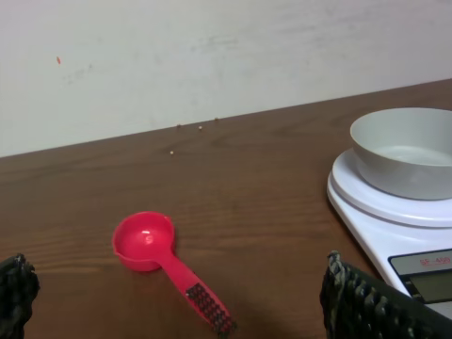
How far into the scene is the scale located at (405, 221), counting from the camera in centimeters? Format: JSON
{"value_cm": 26.8}

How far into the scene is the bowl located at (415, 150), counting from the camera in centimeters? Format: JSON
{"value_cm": 33.4}

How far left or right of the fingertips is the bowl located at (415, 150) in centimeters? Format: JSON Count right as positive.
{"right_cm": 25.9}

